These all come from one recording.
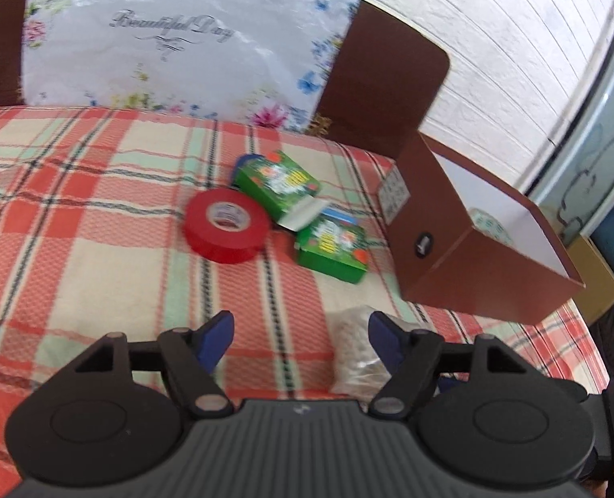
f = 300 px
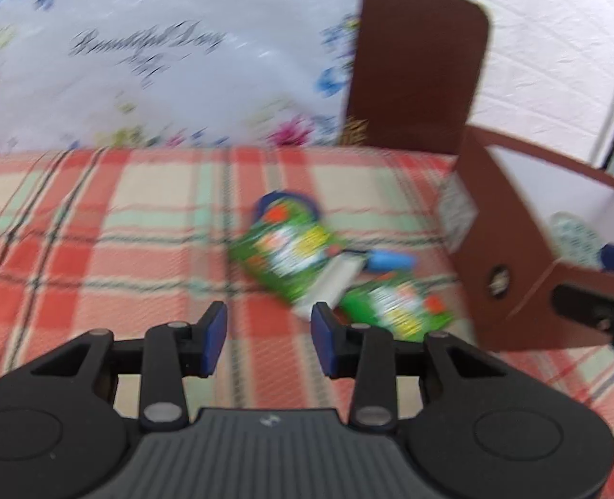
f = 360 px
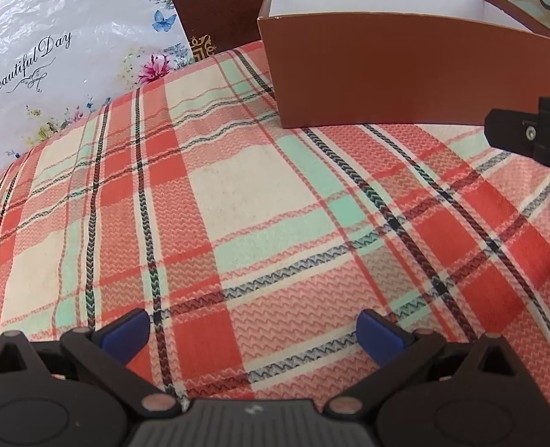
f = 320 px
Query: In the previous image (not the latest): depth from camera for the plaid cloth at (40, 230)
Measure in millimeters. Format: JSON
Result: {"estimate_mm": 234}
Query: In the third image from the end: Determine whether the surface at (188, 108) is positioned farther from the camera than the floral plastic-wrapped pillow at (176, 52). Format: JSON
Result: {"estimate": true}
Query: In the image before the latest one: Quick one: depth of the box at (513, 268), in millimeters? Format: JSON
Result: {"estimate_mm": 215}
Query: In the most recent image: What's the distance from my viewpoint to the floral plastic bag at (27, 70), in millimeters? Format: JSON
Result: {"estimate_mm": 311}
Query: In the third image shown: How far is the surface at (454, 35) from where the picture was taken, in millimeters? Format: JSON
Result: {"estimate_mm": 172}
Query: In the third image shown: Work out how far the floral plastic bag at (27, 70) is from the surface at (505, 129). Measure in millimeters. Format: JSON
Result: {"estimate_mm": 525}
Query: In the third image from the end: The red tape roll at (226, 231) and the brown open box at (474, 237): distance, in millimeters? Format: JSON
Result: {"estimate_mm": 190}
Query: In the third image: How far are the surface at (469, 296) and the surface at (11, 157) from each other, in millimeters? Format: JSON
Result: {"estimate_mm": 601}
